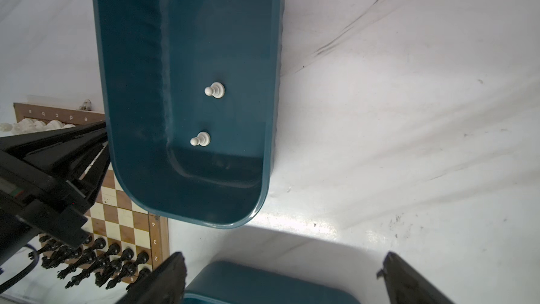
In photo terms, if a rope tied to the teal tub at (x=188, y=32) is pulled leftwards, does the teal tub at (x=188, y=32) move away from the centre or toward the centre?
Away from the centre
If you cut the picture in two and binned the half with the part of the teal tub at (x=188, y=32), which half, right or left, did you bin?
Left
